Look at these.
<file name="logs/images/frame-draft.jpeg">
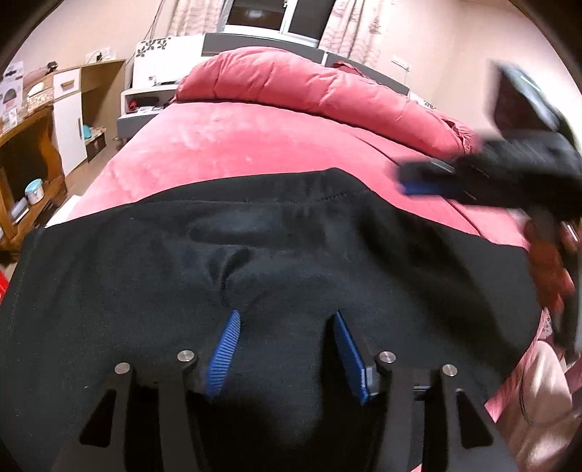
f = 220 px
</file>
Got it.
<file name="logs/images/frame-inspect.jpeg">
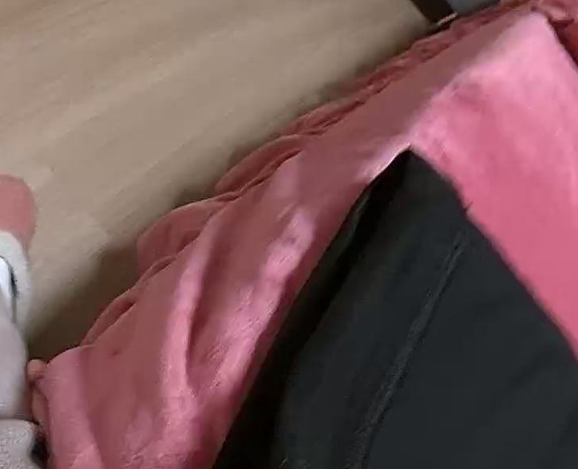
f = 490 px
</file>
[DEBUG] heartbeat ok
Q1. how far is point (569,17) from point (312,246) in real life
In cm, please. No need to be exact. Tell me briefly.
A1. Straight line: 73cm.

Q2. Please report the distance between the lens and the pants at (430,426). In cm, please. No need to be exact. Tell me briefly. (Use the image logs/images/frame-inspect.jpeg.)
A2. 15cm.

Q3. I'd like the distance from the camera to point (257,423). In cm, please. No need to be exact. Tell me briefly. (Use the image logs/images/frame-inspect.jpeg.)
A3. The camera is 12cm from point (257,423).

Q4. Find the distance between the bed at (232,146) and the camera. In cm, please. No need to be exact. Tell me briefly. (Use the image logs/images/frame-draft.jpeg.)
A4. 30cm, roughly.

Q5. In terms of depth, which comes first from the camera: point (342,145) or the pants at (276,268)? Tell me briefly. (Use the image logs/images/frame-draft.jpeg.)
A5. The pants at (276,268) is nearer the lens.

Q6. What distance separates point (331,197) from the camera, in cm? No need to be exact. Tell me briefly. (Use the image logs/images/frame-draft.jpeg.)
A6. Roughly 18cm.

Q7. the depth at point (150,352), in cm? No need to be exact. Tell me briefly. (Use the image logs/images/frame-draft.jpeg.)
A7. Estimated at 9cm.

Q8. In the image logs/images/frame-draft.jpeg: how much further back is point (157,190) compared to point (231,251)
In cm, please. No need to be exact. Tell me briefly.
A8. Estimated 6cm.

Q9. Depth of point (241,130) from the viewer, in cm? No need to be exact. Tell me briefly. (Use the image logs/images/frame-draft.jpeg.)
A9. Approximately 35cm.

